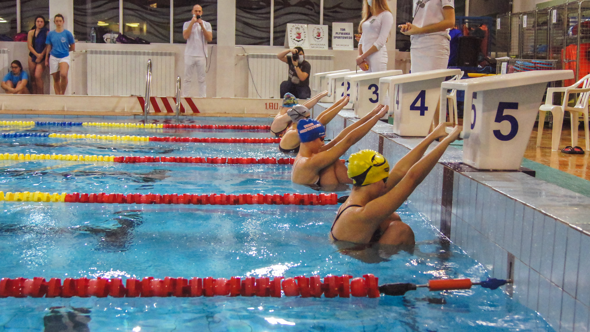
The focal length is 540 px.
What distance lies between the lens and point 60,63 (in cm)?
1100

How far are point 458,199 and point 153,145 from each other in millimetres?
4989

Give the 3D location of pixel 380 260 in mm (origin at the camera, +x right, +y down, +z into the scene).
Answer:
(460, 508, 2912)

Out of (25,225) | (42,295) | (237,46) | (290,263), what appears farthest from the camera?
(237,46)

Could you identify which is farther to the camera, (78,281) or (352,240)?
(352,240)

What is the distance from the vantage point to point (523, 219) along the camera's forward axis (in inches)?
90.5

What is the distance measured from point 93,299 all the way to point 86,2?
12.3 m

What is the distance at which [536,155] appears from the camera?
17.4 ft

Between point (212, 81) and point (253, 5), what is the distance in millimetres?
2189

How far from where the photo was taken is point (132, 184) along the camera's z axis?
4.80 m

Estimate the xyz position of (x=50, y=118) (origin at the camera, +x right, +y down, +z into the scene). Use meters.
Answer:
(-4.53, -0.88, 10.03)

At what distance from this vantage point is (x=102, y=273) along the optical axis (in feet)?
9.02

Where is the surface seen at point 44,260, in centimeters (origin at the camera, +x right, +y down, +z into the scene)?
(-135, 51, 292)

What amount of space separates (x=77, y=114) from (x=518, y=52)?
27.6 ft

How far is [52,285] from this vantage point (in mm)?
2434

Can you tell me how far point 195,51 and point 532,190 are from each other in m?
9.44

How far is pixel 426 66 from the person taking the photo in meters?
4.90

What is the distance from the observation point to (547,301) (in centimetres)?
213

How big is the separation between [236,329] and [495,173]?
5.53ft

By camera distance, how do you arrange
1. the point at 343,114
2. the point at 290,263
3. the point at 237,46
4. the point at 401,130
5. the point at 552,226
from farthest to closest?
the point at 237,46 → the point at 343,114 → the point at 401,130 → the point at 290,263 → the point at 552,226

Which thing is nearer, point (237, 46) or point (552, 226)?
point (552, 226)

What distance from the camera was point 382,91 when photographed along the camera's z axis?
5.11m

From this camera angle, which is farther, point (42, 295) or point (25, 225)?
point (25, 225)
